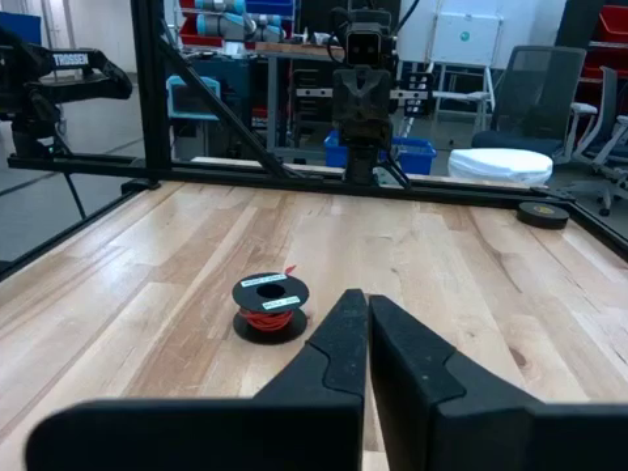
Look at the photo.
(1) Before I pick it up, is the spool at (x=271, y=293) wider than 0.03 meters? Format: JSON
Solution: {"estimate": true}
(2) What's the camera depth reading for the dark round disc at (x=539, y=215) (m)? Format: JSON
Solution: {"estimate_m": 0.663}
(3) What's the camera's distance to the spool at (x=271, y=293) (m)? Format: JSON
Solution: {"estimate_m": 0.384}
